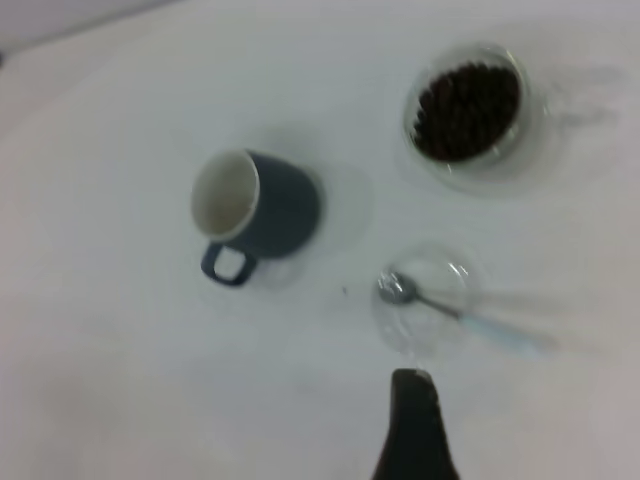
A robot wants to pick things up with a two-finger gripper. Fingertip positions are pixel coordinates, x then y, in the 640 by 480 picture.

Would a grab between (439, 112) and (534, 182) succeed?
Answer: No

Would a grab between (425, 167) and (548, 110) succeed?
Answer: Yes

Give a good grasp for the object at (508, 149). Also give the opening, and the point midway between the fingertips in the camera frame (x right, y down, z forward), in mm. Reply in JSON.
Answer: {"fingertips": [[422, 162], [548, 117]], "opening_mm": 90, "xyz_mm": [116, -72, 424]}

